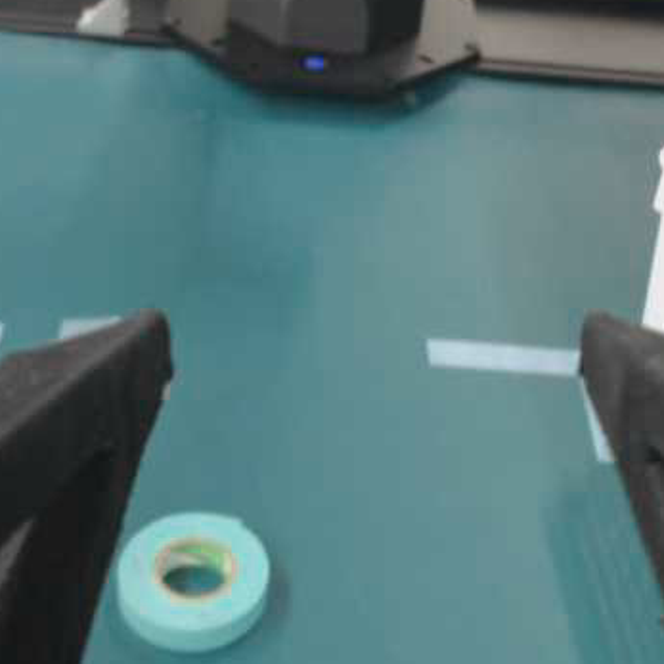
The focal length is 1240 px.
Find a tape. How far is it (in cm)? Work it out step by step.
Location: (194, 569)
Edge pixels: (117, 582), (266, 582)
Size in pixels = 266 - 117 = 149 px
True size ≈ 5.2 cm
Depth = focal length * true size / size in pixels = 1240 * 5.2 / 149 = 43.3 cm
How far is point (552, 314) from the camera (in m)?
0.60
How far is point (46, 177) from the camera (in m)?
0.66
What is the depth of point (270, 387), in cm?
53.9
